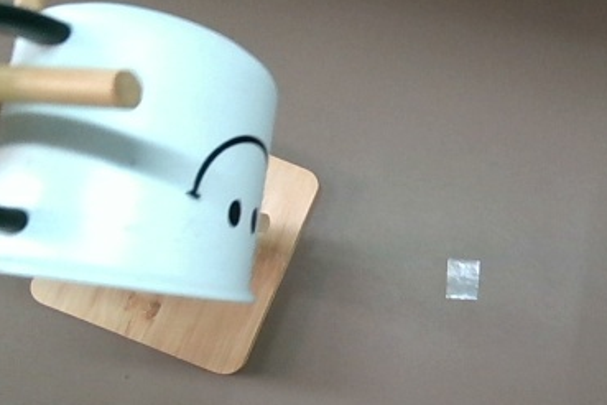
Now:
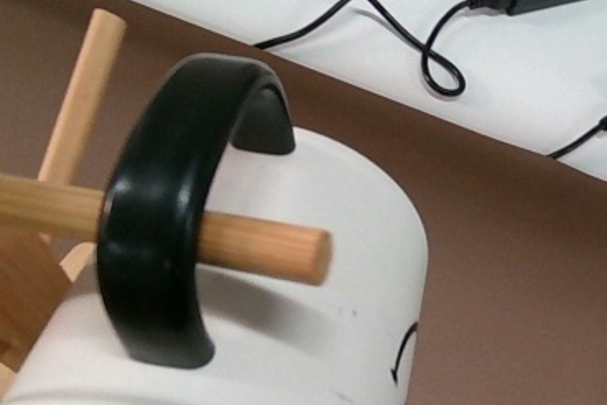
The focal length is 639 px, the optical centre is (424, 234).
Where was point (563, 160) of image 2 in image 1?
out of view
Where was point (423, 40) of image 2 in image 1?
out of view
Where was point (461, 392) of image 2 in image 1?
[473, 192]
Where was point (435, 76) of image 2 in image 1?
out of view
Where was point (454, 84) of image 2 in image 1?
out of view
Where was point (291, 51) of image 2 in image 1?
out of view
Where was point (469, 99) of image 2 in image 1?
out of view
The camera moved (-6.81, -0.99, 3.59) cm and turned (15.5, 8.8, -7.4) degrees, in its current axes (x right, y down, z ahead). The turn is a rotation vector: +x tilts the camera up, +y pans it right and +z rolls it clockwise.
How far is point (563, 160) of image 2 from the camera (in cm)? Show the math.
Same point in image 1: out of view, so can't triangulate
Depth ≈ 56.3 cm
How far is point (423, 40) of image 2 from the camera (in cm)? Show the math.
Same point in image 1: out of view, so can't triangulate
Depth ≈ 57.0 cm
